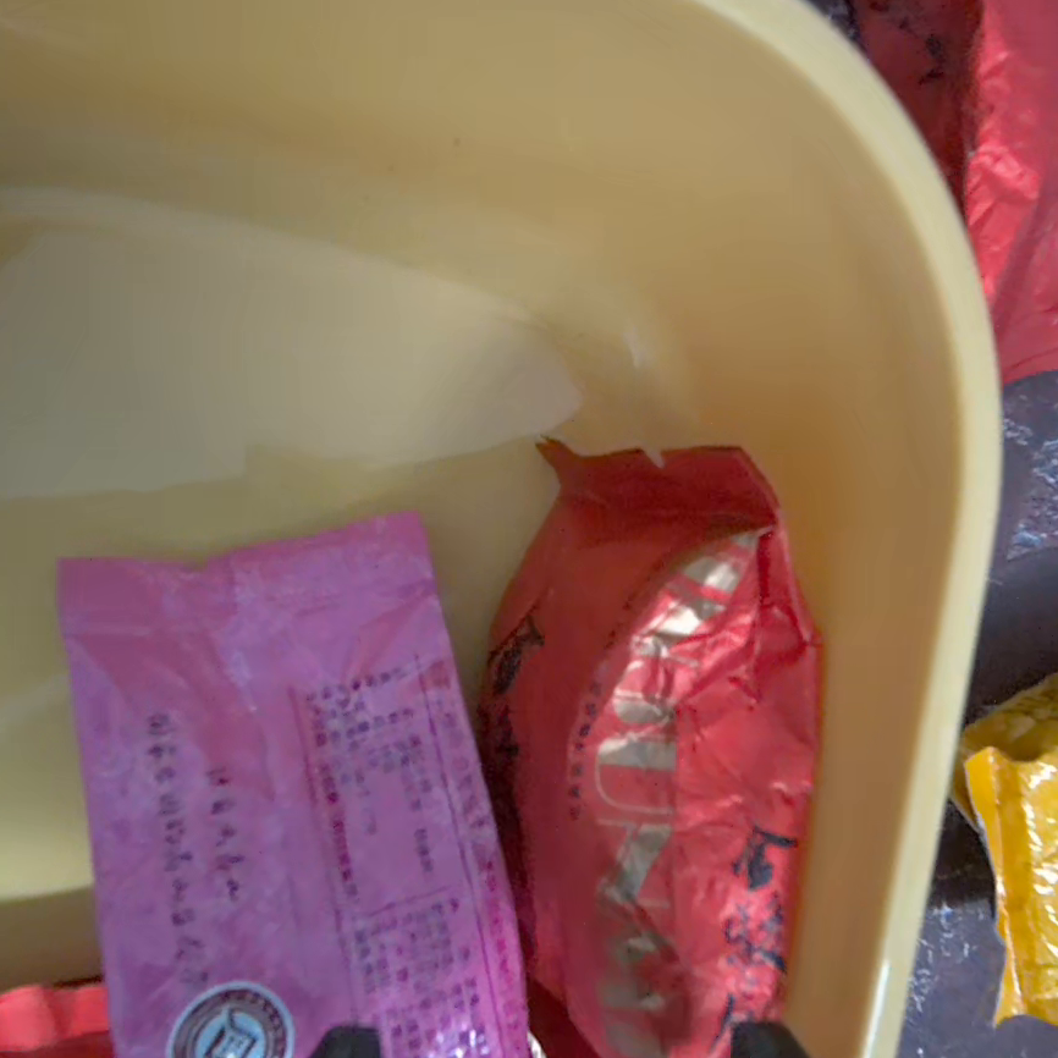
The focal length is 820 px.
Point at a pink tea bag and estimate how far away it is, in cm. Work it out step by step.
Pixel: (306, 898)
Edges: (106, 971), (514, 915)
Size in the image = sqrt((514 - 106)^2 + (971 - 915)^2) = 412 px
Actual size ≈ 5.4 cm
Depth = focal length * actual size / size in the image = 820 * 5.4 / 412 = 10.7 cm
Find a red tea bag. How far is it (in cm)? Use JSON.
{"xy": [648, 690], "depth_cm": 10.9}
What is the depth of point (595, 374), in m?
0.145
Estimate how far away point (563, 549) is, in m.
0.131
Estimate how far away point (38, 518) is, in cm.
12.5
